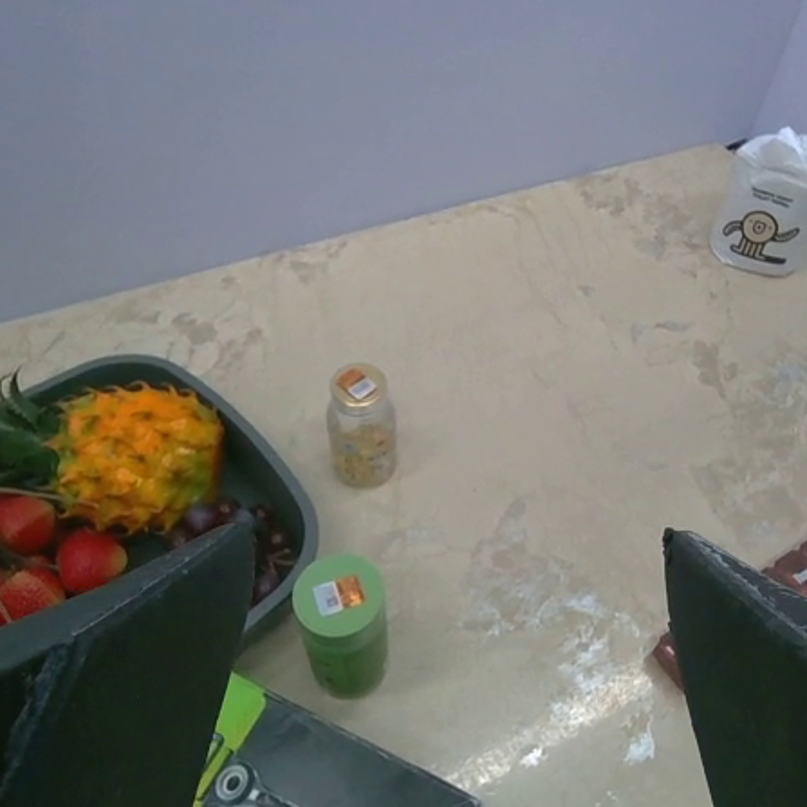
A grasp on the green bottle requires a jaw opening of about 4 cm.
